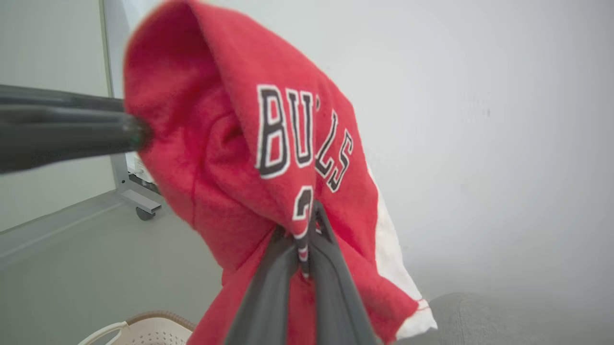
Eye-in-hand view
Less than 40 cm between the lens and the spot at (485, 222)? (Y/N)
N

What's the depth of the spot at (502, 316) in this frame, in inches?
Approx. 12.9 in

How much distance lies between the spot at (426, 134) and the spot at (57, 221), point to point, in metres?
Approx. 1.101 m

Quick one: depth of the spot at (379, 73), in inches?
Approx. 20.4 in

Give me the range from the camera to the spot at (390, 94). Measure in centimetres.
Approx. 52.4 cm

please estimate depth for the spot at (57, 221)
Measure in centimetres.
Approx. 70.6 cm

